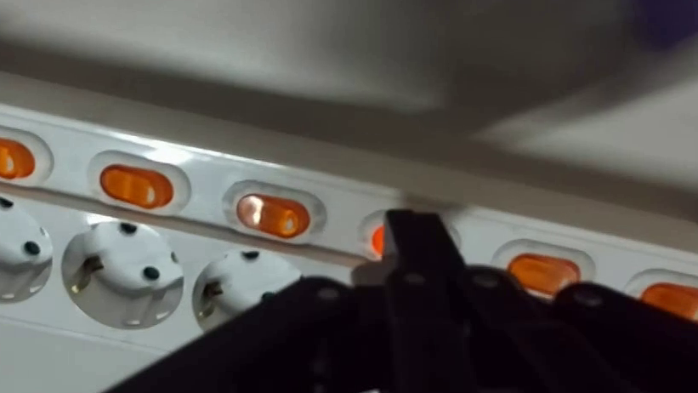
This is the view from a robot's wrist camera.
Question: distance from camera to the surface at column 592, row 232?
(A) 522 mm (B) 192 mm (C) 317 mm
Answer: (B)

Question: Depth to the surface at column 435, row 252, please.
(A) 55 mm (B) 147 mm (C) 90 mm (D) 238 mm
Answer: (B)

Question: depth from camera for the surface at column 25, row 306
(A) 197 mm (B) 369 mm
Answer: (A)

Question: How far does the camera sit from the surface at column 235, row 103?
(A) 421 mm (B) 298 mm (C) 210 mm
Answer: (C)

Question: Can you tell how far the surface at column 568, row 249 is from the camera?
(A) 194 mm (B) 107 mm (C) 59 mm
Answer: (A)

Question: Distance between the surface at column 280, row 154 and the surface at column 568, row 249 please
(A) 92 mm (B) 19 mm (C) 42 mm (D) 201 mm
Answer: (A)

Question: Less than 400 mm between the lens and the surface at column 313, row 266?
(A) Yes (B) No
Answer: (A)

